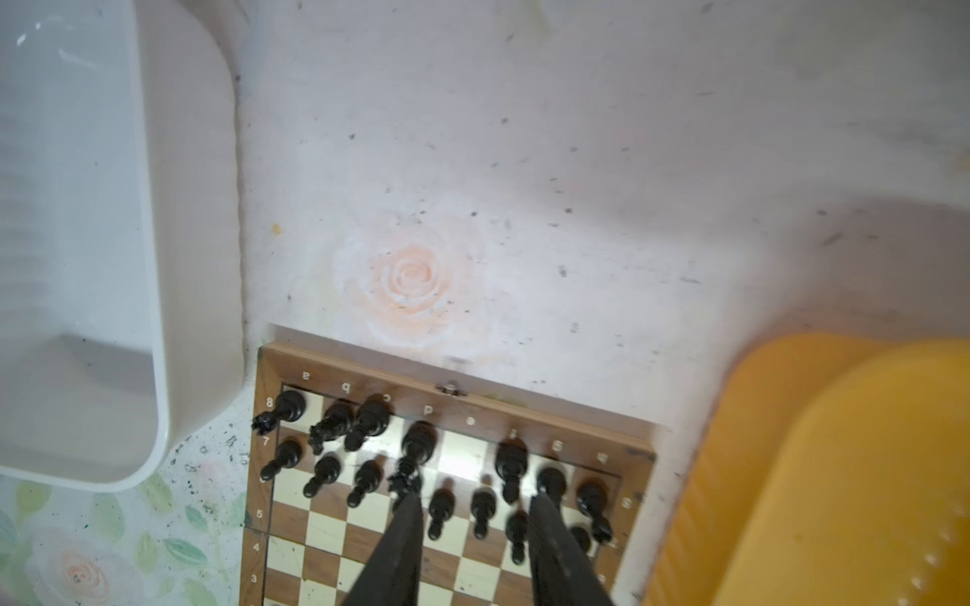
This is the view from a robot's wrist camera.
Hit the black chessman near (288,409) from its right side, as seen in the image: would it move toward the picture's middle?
no
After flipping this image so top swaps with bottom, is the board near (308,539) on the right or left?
left
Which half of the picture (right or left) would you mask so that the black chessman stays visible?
right
